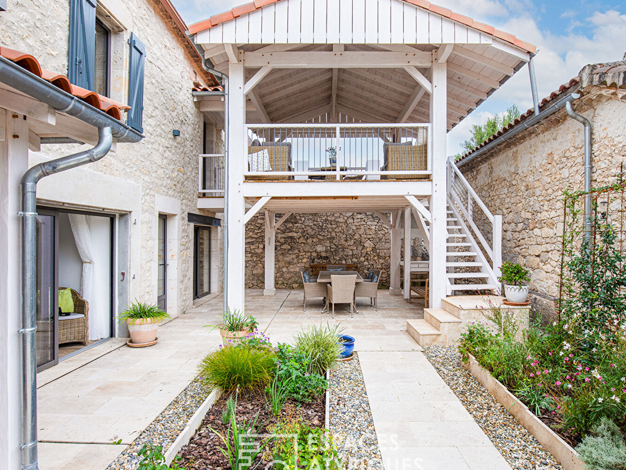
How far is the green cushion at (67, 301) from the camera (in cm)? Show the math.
Opposite edges: (66, 288), (66, 312)
Real span: about 34.5 cm
Span in pixels = 312 - 288 = 24 px
Focal length: about 370 px
Depth = focal length * real span / span in pixels = 370 * 34.5 / 24 = 531.9 cm
